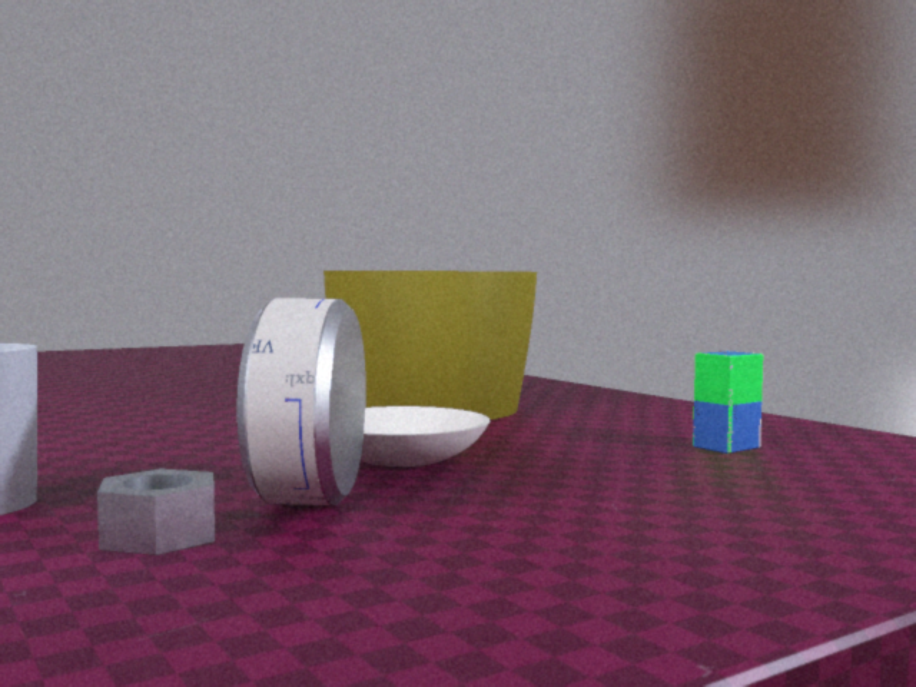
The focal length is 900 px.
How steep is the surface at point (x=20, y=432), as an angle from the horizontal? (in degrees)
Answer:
about 88°
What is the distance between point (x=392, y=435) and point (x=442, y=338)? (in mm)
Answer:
about 153 millimeters
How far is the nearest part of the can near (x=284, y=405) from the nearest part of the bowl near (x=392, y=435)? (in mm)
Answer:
about 11 millimeters
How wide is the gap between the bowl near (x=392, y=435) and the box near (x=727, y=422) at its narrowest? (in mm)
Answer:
about 119 millimeters
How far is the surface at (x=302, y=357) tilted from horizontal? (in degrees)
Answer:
about 58°
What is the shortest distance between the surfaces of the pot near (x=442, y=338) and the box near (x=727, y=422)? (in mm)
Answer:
about 133 millimeters
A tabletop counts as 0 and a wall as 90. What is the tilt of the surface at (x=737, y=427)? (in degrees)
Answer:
about 90°
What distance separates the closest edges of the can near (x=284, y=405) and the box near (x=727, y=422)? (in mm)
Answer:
about 194 millimeters
